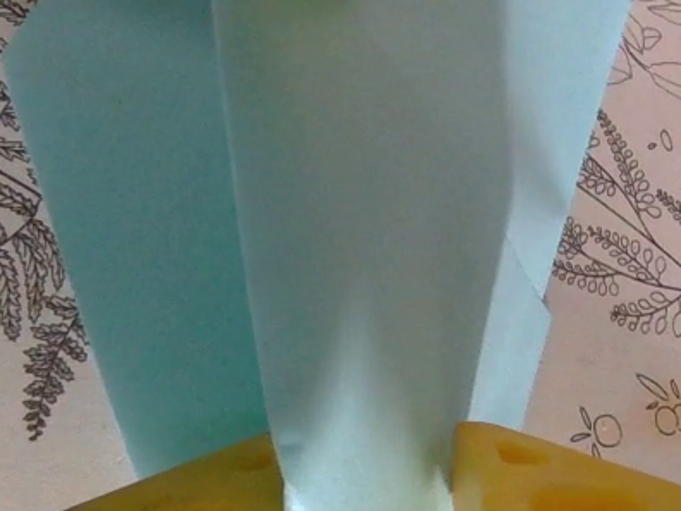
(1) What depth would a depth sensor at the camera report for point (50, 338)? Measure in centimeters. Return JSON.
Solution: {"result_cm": 10.1}
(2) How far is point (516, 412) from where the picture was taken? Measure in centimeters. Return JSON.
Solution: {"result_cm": 11.4}
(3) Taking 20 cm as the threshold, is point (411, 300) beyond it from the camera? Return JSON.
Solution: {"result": false}
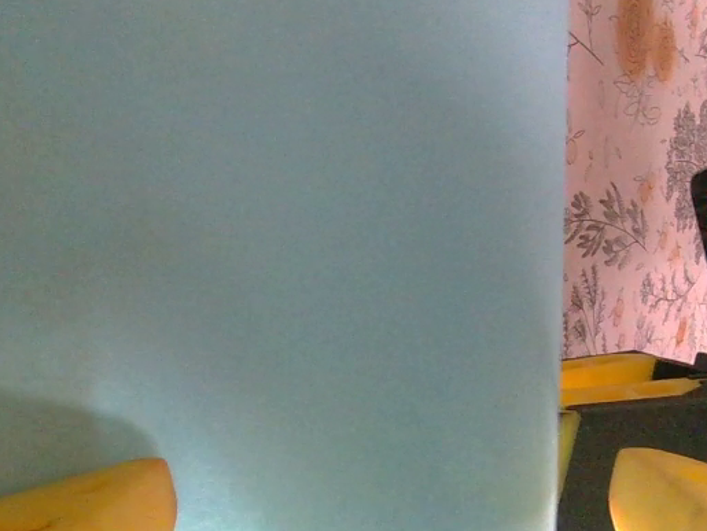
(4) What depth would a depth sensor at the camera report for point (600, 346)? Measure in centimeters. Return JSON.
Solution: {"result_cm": 24.4}
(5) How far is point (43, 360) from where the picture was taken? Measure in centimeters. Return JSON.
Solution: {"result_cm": 8.3}
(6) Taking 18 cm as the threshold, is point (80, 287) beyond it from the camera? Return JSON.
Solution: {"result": false}
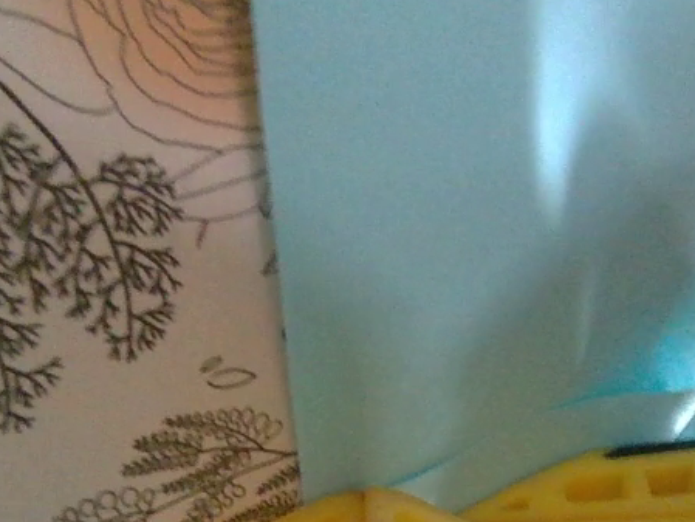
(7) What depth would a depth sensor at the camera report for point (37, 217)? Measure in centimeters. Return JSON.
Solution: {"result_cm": 6.3}
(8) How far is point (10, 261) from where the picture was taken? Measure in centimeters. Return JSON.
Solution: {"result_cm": 6.2}
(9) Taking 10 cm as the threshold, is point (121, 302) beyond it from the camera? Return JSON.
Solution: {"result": false}
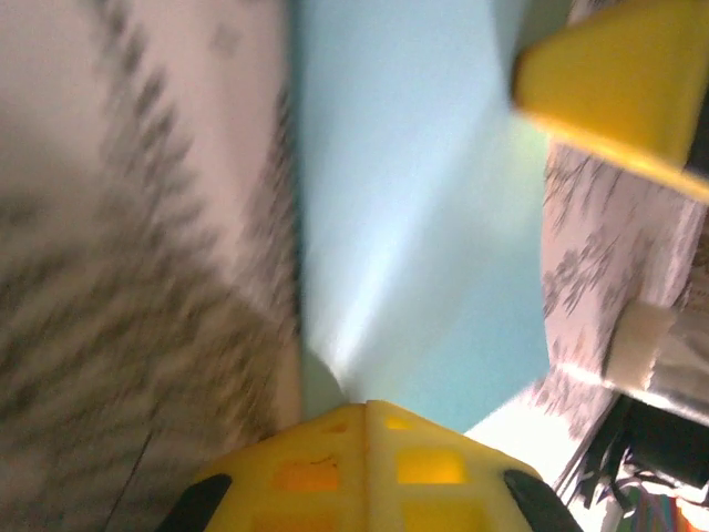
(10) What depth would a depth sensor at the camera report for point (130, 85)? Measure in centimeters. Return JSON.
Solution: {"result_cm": 4.7}
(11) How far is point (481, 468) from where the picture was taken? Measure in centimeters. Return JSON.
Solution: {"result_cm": 6.4}
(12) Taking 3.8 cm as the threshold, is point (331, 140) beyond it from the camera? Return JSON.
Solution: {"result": true}
